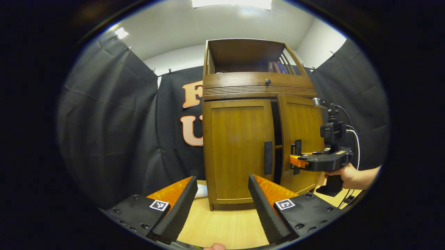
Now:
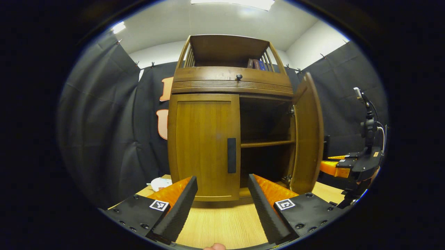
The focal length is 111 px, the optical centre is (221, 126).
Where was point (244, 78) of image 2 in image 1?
[272, 82]
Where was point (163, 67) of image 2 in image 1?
[182, 74]
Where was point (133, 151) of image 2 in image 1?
[158, 158]
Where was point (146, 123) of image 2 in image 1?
[170, 129]
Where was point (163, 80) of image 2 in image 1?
[184, 87]
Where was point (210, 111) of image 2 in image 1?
[245, 117]
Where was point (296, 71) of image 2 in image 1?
[311, 69]
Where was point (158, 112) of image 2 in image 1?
[182, 119]
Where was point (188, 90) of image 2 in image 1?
[221, 97]
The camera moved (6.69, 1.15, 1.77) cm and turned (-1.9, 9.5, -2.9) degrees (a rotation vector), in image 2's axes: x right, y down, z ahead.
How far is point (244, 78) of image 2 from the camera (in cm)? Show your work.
Match in image 1: (272, 82)
Lens distortion: too large to triangulate
Depth ≈ 44.7 cm
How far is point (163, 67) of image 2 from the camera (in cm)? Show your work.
Match in image 1: (182, 74)
Lens distortion: too large to triangulate
Depth ≈ 101.0 cm
